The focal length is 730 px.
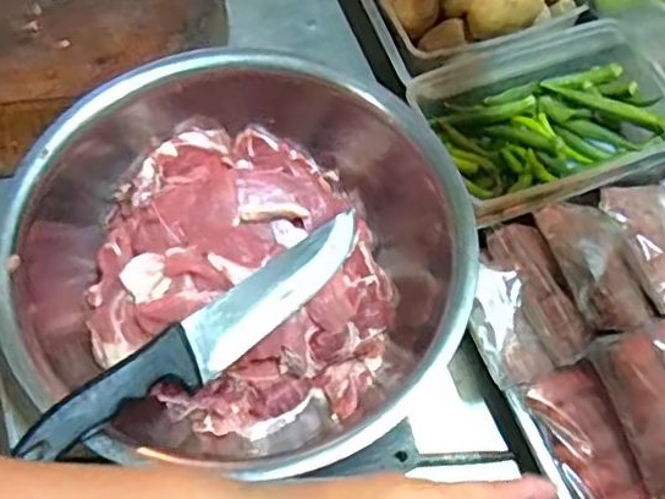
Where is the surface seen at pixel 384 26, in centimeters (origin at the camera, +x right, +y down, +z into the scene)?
(5.6, -24.1, 78.3)

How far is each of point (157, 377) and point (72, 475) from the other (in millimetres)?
209

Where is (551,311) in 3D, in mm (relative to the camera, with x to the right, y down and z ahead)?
(189, 53, 617)

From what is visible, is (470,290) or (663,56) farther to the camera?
(663,56)

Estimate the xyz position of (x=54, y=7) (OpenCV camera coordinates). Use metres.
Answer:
(-0.264, -0.229, 0.704)

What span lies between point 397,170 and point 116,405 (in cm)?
40.9

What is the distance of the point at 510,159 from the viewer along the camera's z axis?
0.730 m

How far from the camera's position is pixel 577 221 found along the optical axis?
2.183 feet

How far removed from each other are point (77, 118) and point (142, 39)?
11.5cm

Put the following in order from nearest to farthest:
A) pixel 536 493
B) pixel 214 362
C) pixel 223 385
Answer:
pixel 536 493 → pixel 214 362 → pixel 223 385

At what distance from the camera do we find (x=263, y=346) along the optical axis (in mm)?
587

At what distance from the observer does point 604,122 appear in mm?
755

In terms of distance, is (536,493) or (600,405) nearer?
(536,493)

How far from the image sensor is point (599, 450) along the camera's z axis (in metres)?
0.600

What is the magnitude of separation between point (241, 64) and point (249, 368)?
0.273 m

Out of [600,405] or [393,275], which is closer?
[600,405]

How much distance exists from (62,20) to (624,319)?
1.927 ft

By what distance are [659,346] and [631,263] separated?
77 millimetres

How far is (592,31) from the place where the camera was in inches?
29.07

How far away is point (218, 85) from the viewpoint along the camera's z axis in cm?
73.0

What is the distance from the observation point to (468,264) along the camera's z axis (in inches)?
22.82

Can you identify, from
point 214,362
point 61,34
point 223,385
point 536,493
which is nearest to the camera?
point 536,493

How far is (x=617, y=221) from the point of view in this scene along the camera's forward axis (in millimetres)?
658
